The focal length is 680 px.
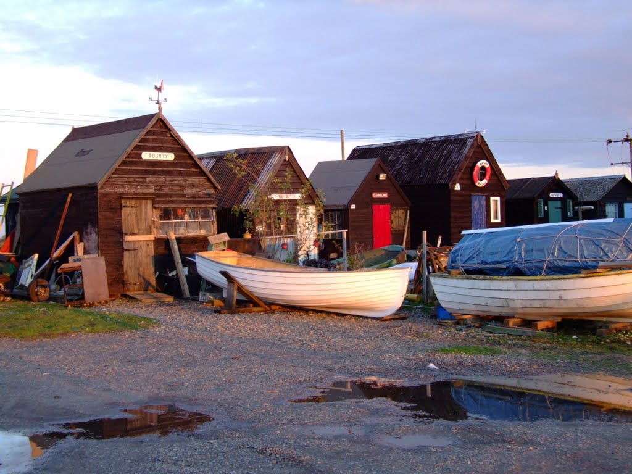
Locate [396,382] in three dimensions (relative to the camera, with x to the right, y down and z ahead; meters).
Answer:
(1.12, 2.03, 9.50)

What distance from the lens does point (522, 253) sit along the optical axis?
14.6 m

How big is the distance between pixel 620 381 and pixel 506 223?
31156 millimetres

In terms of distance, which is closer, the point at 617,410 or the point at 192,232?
the point at 617,410

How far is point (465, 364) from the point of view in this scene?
1079cm

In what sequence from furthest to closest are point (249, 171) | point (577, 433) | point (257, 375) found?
point (249, 171)
point (257, 375)
point (577, 433)

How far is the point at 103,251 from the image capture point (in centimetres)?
1897

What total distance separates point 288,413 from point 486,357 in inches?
187

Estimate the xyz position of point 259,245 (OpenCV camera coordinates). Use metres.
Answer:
(-1.84, 0.29, 22.25)

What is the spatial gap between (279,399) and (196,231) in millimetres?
13431

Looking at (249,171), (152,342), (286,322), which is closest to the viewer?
(152,342)

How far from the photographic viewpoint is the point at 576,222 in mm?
15070

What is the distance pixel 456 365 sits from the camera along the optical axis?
1070 centimetres

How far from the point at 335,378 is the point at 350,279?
5.94 metres

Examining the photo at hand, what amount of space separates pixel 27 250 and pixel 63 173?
276 cm

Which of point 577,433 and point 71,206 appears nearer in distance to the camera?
point 577,433

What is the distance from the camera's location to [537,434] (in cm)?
702

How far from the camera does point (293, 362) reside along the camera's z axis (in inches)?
428

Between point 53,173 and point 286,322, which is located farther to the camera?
point 53,173

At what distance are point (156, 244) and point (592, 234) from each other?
1211cm

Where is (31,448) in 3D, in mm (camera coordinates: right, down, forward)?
(-2766, 2057, 6641)

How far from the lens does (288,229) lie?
82.6ft

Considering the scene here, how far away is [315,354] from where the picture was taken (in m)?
11.6
